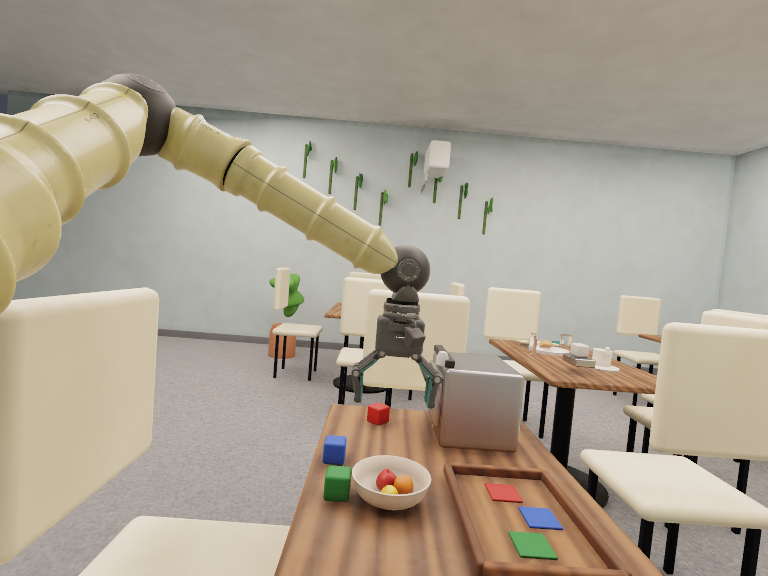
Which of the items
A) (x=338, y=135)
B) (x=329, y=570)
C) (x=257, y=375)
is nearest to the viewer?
(x=329, y=570)

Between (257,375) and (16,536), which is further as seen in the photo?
(257,375)

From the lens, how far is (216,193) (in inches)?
217.04

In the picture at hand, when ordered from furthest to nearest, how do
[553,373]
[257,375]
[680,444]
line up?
[257,375] > [553,373] > [680,444]

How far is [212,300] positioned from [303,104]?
279.0cm

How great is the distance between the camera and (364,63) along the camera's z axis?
3.891 m

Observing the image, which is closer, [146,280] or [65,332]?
[65,332]

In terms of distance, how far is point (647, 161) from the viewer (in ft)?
18.311

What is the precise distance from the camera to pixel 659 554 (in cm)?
185.8

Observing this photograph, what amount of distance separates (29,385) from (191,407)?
2.737 metres

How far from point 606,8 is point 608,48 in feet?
1.803

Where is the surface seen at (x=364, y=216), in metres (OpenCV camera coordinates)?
(-0.261, -0.956, 5.560)

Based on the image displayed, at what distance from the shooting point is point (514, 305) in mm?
3388

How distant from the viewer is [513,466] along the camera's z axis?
97.1 centimetres

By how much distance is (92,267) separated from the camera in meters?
5.539

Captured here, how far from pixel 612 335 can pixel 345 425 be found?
560.7 centimetres

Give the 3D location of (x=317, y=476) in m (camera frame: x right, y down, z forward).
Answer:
(-0.136, 0.386, 0.853)

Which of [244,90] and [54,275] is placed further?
[54,275]

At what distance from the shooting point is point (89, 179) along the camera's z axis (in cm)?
42.2

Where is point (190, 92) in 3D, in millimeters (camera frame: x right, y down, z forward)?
(-2309, -2333, 4965)

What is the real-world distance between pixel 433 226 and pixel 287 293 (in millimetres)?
2259

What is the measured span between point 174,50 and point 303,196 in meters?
4.319

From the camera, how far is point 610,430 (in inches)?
133.39
